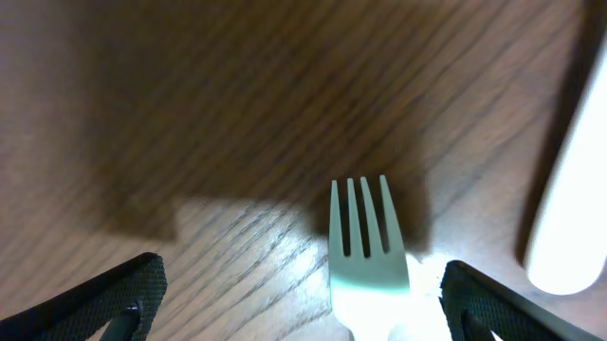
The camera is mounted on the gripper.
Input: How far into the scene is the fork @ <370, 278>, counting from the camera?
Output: 9.3 centimetres
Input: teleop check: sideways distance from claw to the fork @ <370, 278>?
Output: Right by 2.1 centimetres
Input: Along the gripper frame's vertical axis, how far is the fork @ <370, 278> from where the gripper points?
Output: Up by 0.2 centimetres
